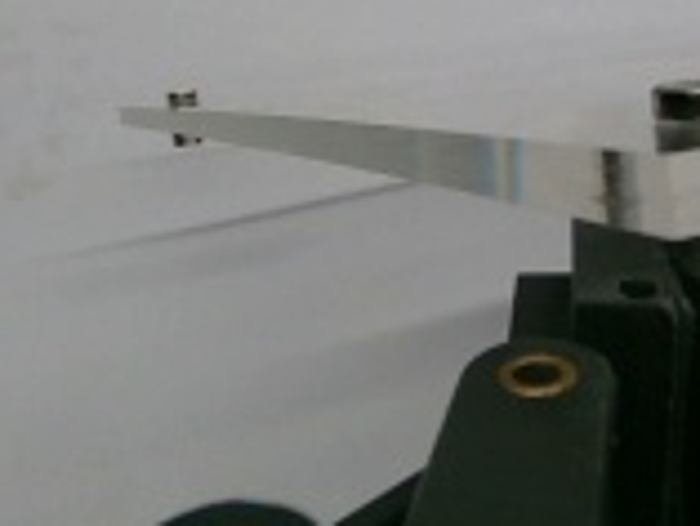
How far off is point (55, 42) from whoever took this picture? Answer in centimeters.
38.0 centimeters

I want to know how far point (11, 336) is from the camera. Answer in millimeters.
280 millimeters

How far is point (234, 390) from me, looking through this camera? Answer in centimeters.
26.6 centimeters

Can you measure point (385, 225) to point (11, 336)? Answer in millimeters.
106 millimeters

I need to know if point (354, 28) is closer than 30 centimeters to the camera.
No

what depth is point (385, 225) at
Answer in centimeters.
31.2 centimeters

